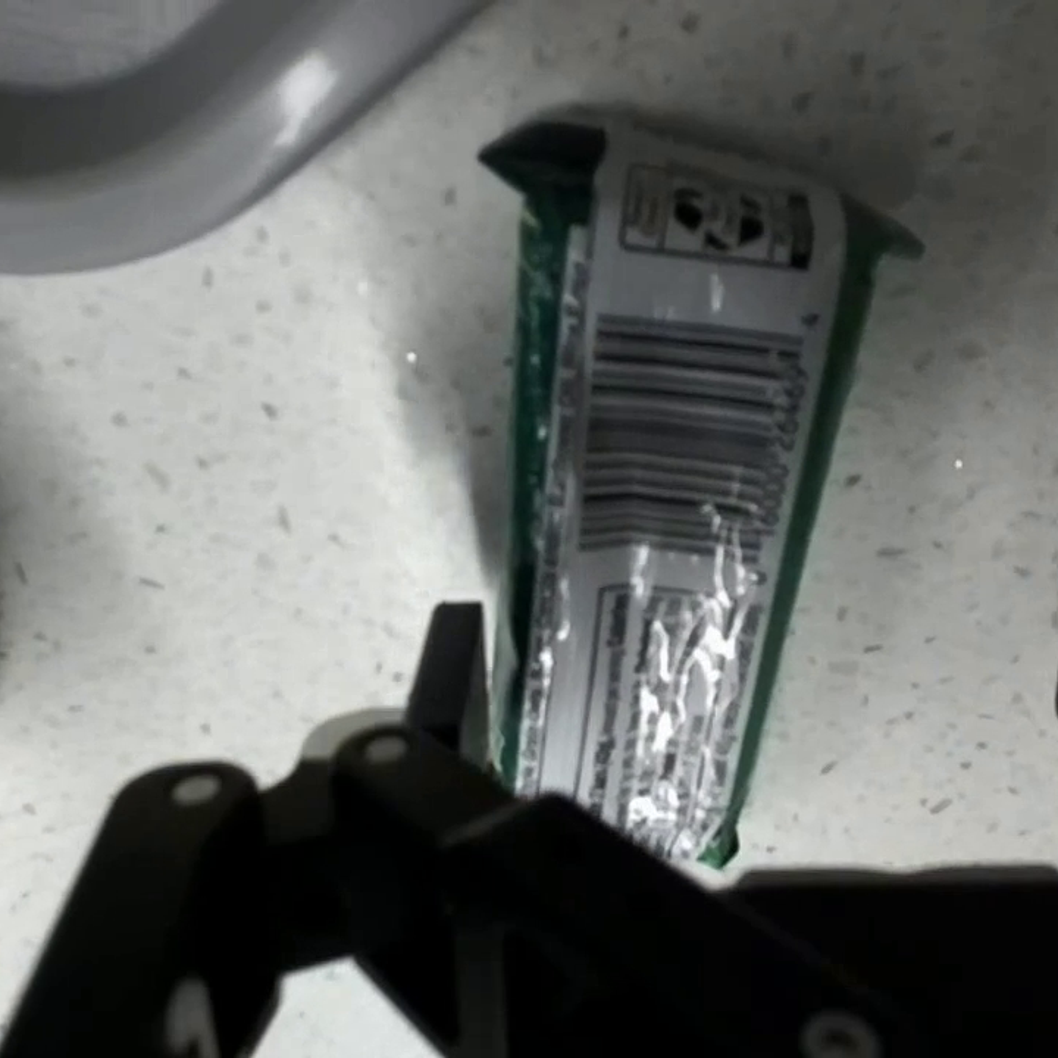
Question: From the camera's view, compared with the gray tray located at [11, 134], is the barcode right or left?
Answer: right

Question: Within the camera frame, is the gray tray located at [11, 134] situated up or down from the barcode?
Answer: up

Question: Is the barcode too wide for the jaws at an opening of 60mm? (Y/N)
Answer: N

